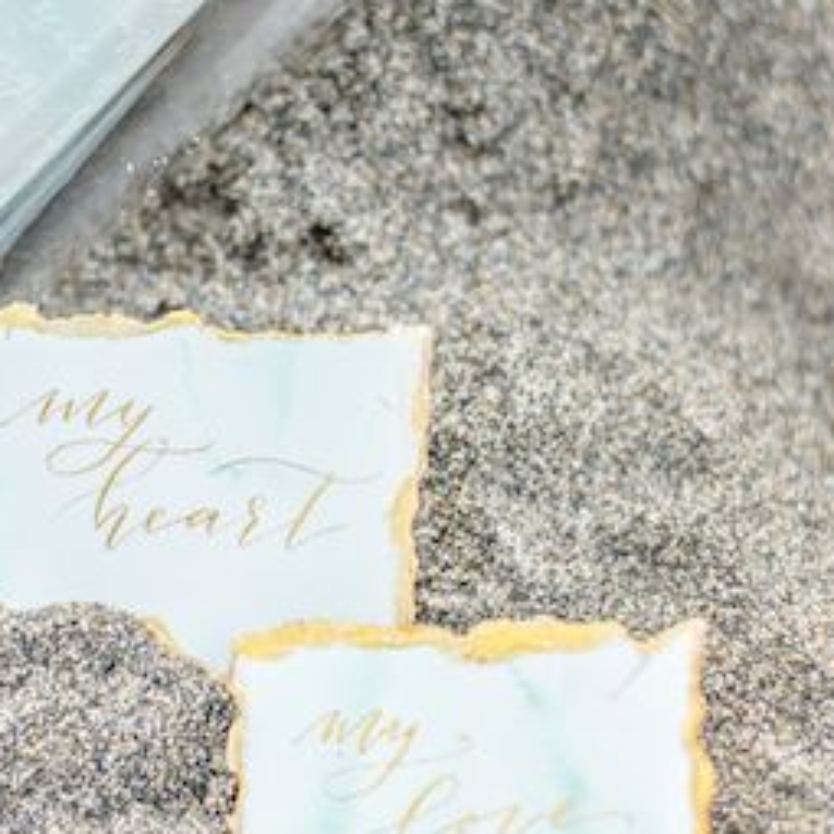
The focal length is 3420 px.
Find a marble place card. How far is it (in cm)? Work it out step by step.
Position in the image: (475, 786)
Opposite edges: (233, 766), (708, 799)
Size in pixels = √((708 - 233)² + (799 - 766)²) = 476 px
True size ≈ 7.6 cm
Depth = focal length × true size / size in pixels = 3420 × 7.6 / 476 = 54.6 cm
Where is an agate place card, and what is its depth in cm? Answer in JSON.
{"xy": [188, 469], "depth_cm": 56.7}
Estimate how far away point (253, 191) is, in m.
0.594
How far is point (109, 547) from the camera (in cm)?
56.5
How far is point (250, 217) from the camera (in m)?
0.593
